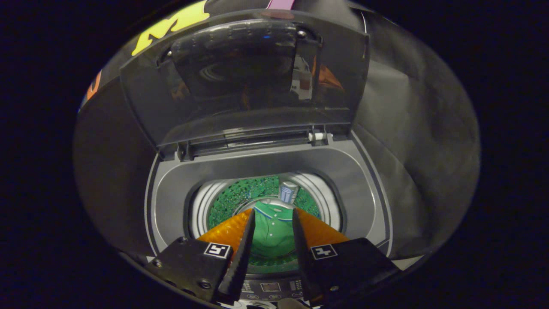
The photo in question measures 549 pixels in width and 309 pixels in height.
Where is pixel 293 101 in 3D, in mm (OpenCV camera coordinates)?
(20, -81, 165)

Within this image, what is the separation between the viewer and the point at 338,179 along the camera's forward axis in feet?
0.712

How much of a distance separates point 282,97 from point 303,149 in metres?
0.087

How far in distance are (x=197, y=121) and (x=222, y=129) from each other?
0.137 ft

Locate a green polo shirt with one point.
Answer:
(274, 234)

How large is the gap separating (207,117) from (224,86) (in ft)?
0.185

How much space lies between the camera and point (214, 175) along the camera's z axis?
20.9cm

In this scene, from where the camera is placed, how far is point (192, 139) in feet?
0.607

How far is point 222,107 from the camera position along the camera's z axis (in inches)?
6.31

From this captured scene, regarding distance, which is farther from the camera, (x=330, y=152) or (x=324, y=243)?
(x=330, y=152)

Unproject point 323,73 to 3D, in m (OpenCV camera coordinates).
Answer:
(0.056, -0.118, 0.134)

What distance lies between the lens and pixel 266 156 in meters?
0.192

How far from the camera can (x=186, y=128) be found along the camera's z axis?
17.1 cm

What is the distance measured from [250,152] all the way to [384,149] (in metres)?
0.510

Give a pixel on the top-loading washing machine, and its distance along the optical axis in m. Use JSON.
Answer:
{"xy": [171, 188], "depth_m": 0.173}

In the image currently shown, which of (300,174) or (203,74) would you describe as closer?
(203,74)

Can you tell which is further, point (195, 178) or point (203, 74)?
point (195, 178)

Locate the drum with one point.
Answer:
(239, 193)

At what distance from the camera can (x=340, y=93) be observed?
0.513 ft

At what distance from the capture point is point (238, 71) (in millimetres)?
125
